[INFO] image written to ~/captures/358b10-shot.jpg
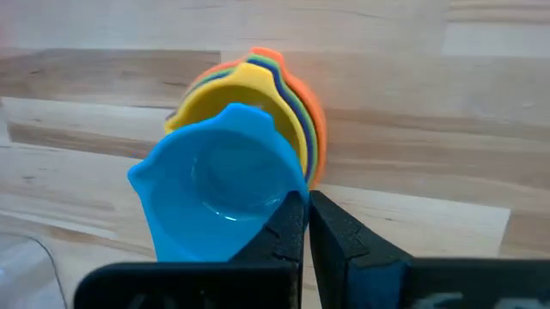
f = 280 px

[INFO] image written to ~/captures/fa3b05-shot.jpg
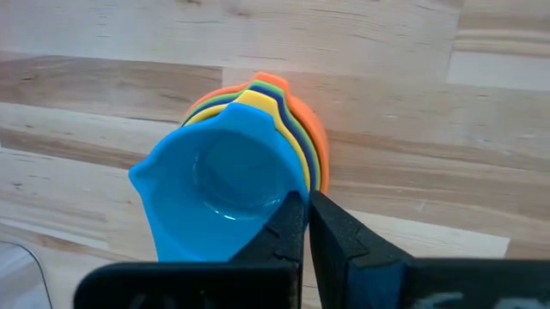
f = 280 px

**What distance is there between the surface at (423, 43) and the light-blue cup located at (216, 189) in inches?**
5.5 inches

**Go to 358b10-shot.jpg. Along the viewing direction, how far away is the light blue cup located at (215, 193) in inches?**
5.3 inches

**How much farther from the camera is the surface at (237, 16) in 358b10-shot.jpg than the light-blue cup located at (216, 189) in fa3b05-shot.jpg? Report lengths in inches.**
1.9 inches

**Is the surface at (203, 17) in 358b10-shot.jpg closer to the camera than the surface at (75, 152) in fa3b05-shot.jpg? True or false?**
true

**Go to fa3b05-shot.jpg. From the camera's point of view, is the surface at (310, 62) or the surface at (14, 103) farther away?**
the surface at (14, 103)

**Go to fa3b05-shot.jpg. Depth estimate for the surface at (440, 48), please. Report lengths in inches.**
6.1 inches

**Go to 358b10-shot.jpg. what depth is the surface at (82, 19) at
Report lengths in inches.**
8.5 inches

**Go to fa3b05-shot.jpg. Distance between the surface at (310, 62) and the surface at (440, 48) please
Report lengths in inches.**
2.9 inches

